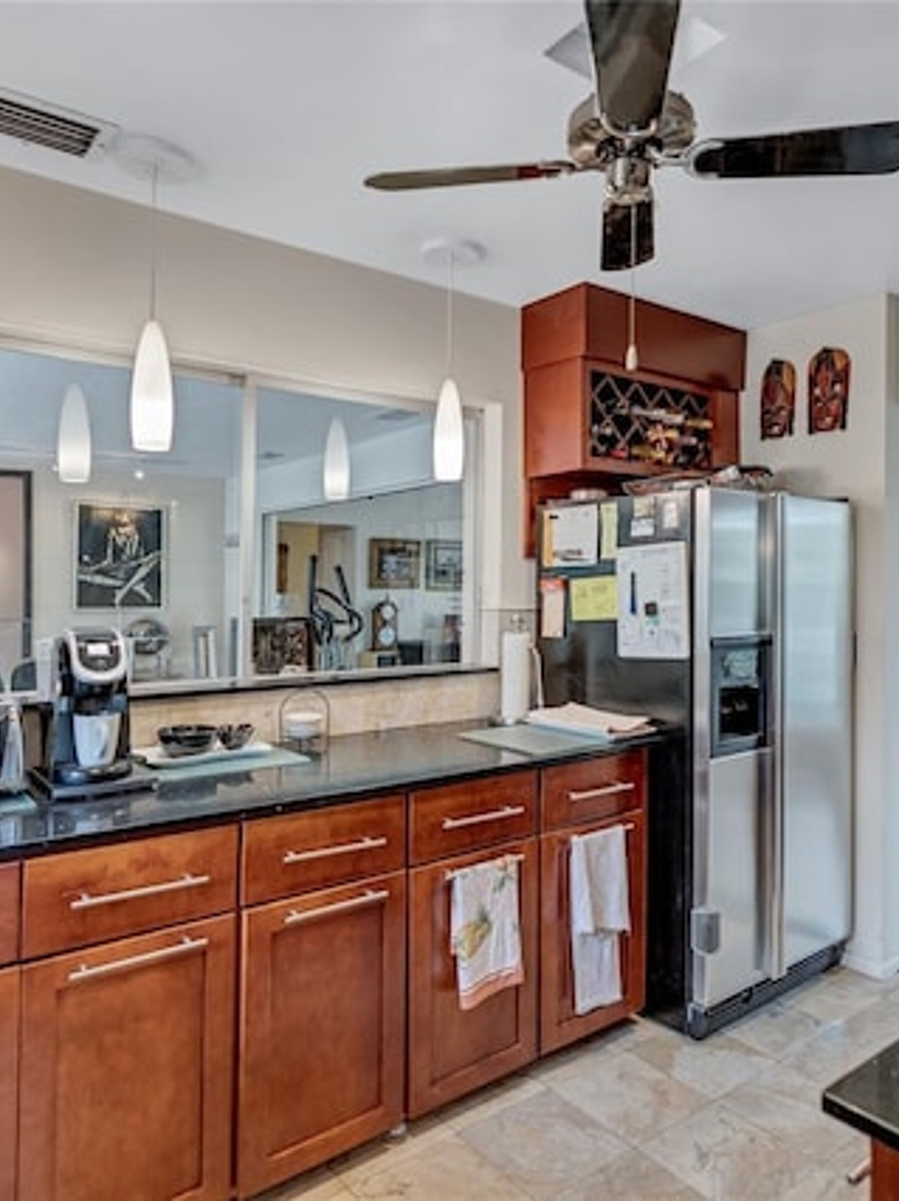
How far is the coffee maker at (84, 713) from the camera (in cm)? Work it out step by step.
Opposite edges: (91, 626), (91, 797)
True size ~ 38.5 cm
Size in pixels = 797 - 626 = 171 px
Focal length ~ 880 px
Distance = focal length * true size / size in pixels = 880 * 38.5 / 171 = 198.1 cm
